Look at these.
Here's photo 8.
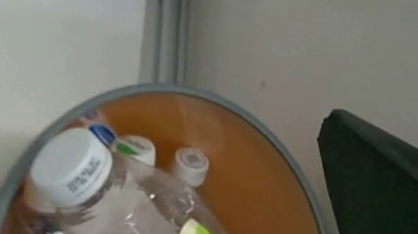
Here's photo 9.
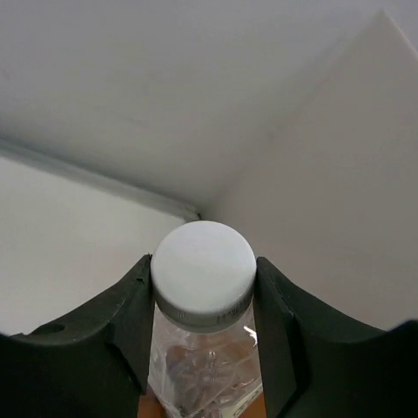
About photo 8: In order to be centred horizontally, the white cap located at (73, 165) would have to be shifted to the right.
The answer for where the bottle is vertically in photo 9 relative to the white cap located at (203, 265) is down.
